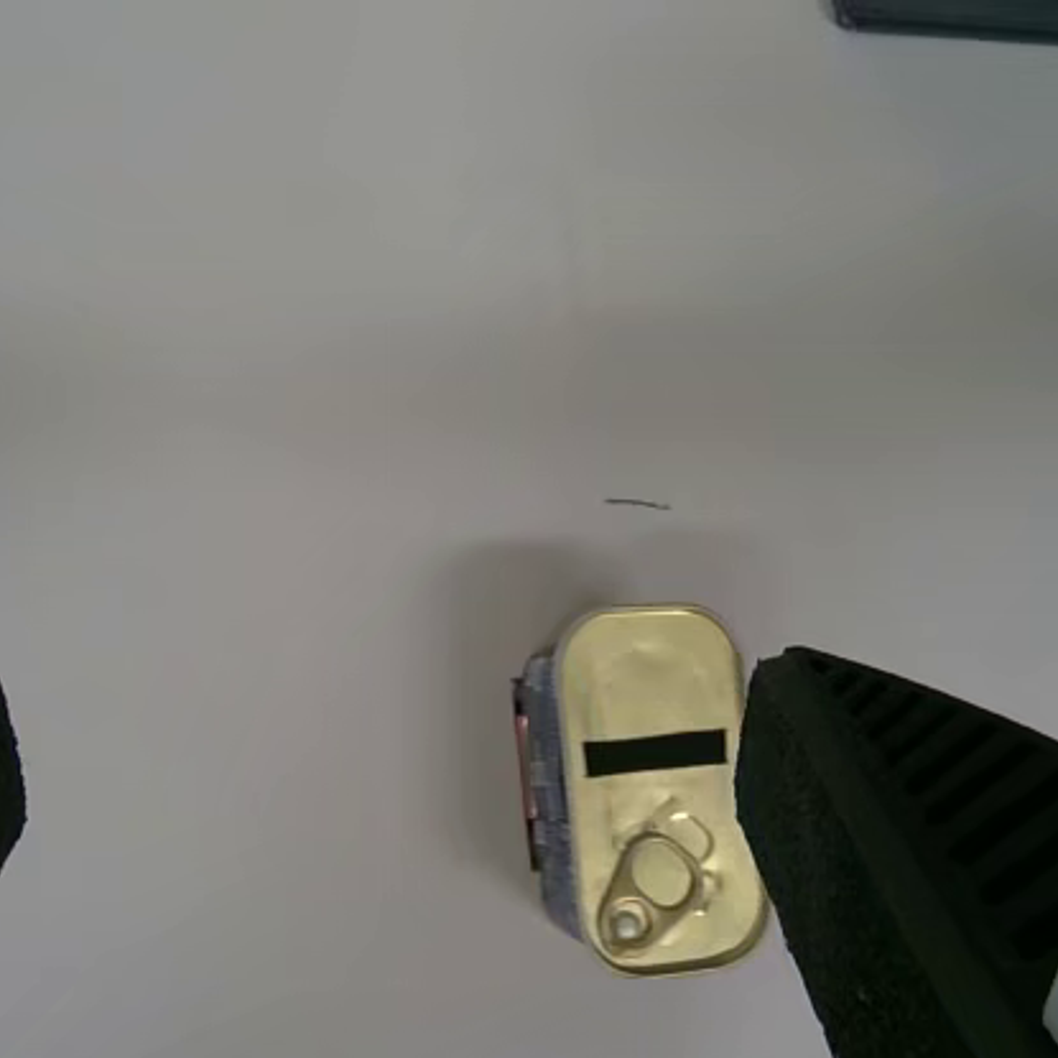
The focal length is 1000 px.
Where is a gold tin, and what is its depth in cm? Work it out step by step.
Pixel: (648, 676)
Edges: (640, 607), (678, 972)
Apparent span = √((678 - 640)² + (972 - 607)²) = 367 px
Real span ≈ 9.8 cm
Depth = focal length × real span / apparent span = 1000 × 9.8 / 367 = 26.7 cm
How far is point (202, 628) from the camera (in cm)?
30.3
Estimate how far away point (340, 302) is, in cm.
33.0
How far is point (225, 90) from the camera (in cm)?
33.4
